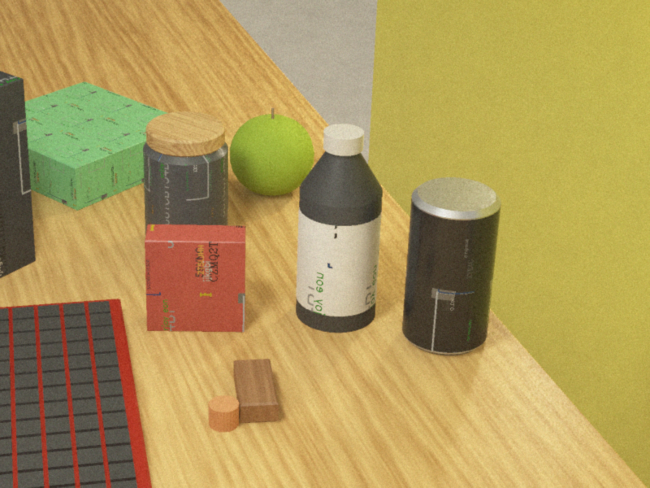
Compute the depth of the box located at (85,144) in camera coordinates. Report lengths in cm. Roughly is fine. -> 127
The cap located at (223,413) width in cm? Roughly is fine. -> 2
Width of the can located at (450,265) greater than 20 cm? -> nope
